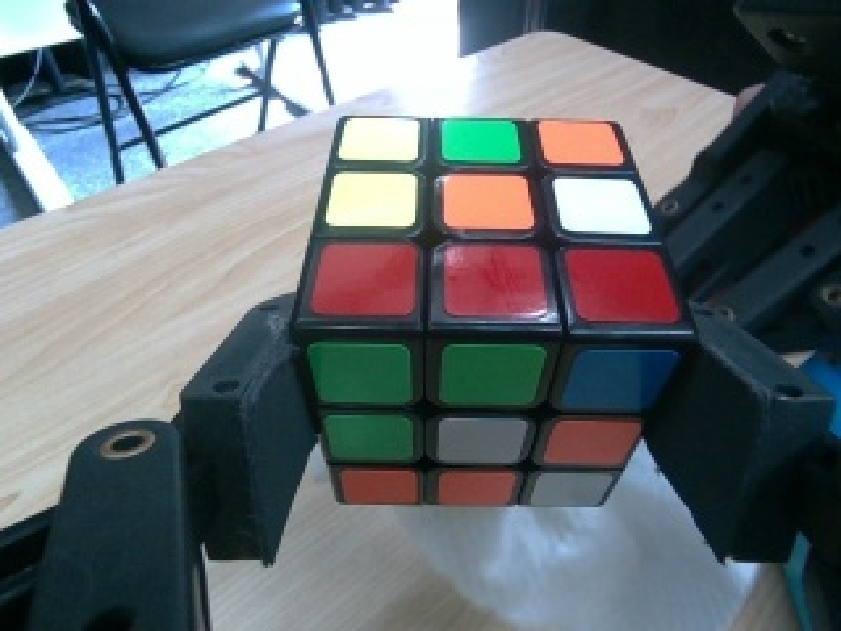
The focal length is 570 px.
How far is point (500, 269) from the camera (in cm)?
7.8
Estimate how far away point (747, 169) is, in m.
0.152
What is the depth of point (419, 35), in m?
2.097
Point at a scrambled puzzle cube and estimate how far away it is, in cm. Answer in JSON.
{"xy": [492, 322], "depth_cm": 7.3}
